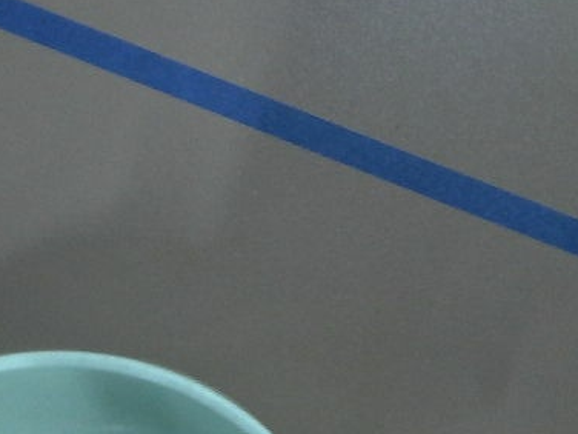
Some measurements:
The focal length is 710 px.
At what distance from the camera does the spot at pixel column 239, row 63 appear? 0.207 m
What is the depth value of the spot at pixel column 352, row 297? 0.207 m
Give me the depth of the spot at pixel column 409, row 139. 0.207 m
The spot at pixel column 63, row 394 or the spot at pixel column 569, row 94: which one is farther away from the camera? The spot at pixel column 569, row 94
